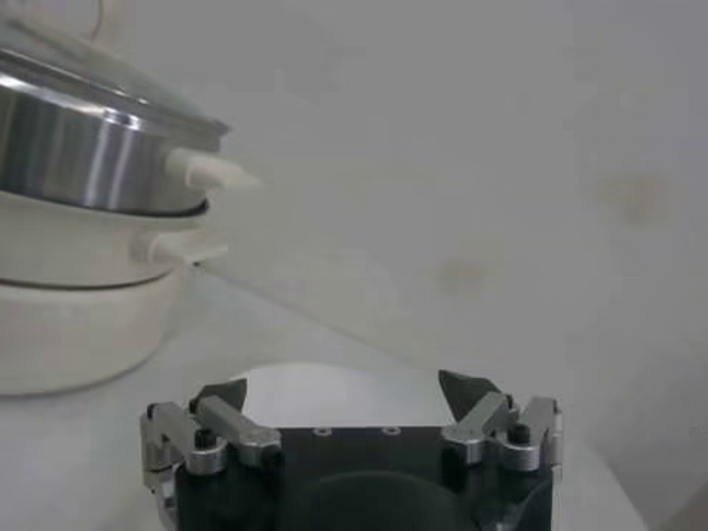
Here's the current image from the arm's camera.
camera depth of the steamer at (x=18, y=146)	25.2 centimetres.
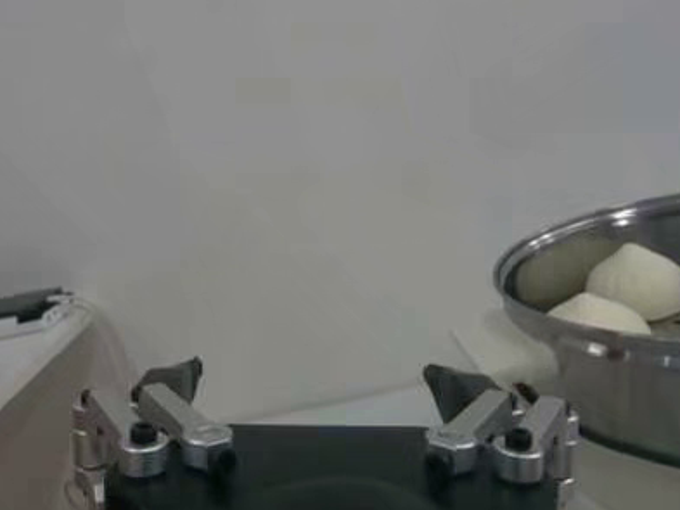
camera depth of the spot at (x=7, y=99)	66.4 centimetres.
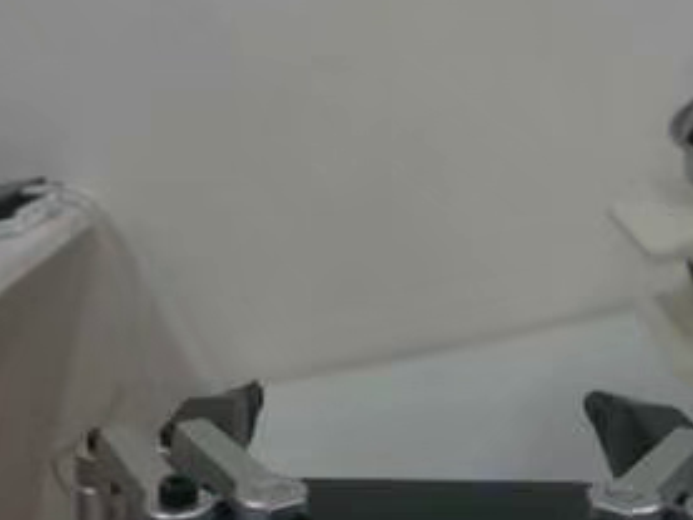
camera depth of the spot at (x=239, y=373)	78.2 centimetres.
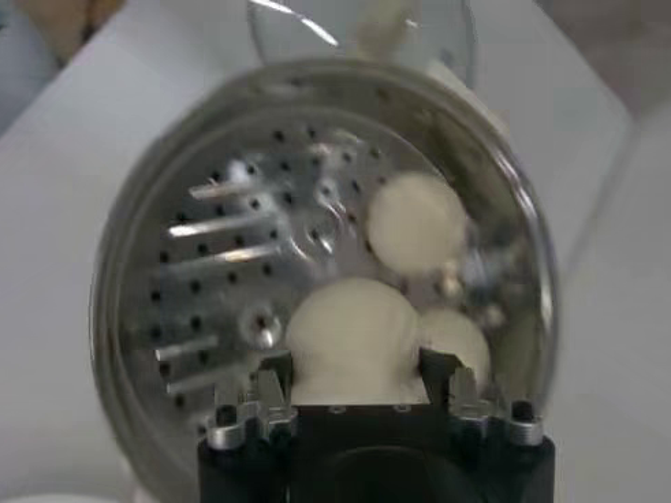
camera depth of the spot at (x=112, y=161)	41.8 centimetres.
